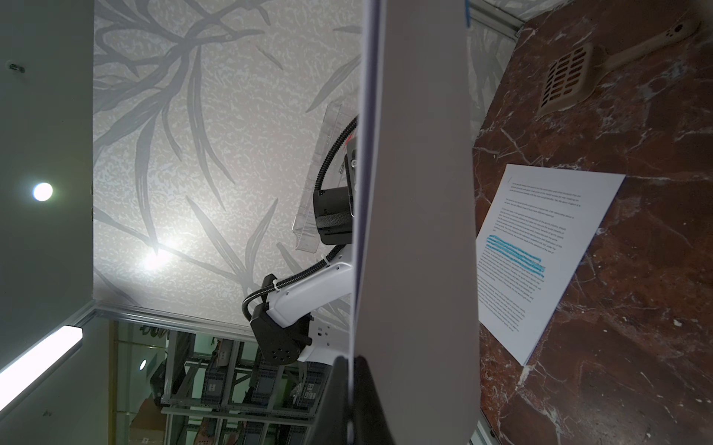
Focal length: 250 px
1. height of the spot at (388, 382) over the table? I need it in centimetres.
35.3 centimeters
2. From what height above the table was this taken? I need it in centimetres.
40.8 centimeters
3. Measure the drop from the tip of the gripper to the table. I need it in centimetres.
37.5 centimeters
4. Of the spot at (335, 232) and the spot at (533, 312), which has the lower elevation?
the spot at (533, 312)
